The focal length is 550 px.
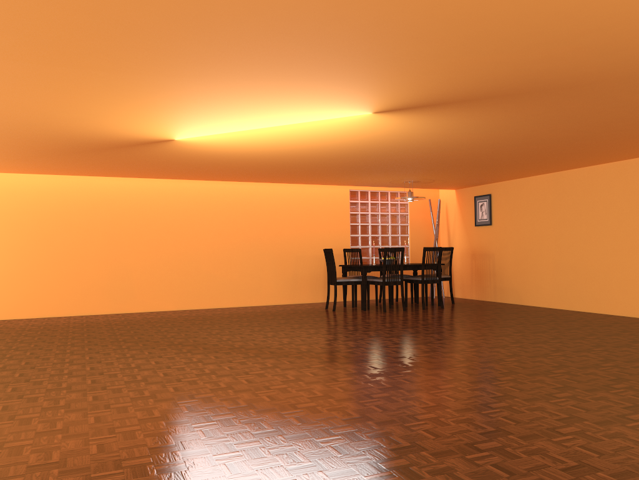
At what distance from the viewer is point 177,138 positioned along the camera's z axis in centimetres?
458

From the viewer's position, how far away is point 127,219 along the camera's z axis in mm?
7248

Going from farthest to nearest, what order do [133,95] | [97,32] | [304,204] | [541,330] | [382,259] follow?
[304,204]
[382,259]
[541,330]
[133,95]
[97,32]

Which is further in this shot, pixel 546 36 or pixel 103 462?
pixel 546 36

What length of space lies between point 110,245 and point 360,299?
12.2ft

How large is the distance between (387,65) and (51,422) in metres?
2.36

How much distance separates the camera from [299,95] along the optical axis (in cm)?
339

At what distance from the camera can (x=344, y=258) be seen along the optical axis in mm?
7917

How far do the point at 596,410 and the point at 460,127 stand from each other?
7.94 feet

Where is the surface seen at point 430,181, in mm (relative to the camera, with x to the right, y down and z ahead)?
(1543, -813, 7707)

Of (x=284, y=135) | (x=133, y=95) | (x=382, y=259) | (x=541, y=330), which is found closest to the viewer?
(x=133, y=95)

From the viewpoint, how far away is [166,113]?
3.76 m

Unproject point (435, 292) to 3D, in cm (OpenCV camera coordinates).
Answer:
(192, 86, 914)

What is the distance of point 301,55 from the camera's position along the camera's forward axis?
2691 millimetres

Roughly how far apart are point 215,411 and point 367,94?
202 cm

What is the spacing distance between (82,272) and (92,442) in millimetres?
5215

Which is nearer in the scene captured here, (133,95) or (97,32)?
(97,32)

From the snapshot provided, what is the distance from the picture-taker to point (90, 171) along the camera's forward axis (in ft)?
20.7

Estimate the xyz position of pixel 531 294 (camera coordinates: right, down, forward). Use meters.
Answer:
(2.82, 0.72, 7.34)

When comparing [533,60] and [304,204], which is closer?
[533,60]

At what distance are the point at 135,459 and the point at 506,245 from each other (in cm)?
666

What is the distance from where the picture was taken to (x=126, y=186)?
7.25m

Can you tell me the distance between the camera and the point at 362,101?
3539mm
